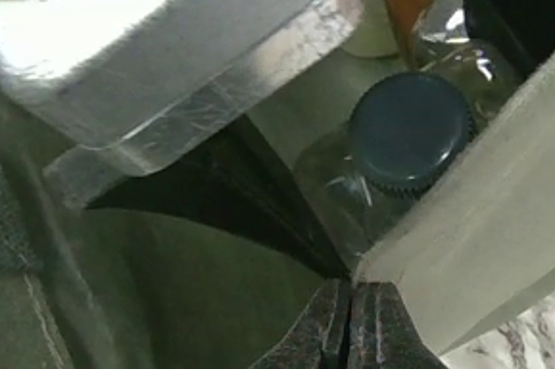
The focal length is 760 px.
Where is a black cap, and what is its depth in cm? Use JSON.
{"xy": [411, 123], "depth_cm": 19.6}
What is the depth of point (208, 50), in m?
0.09
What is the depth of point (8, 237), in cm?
18.3
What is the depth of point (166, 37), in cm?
8.3
